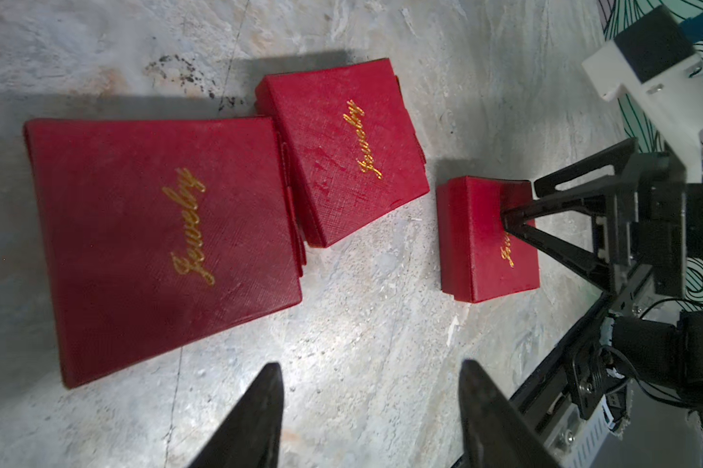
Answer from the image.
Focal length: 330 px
> Measure how far the red jewelry box at <175, 253> is from the gripper's fingertips. Answer in metres.
0.087
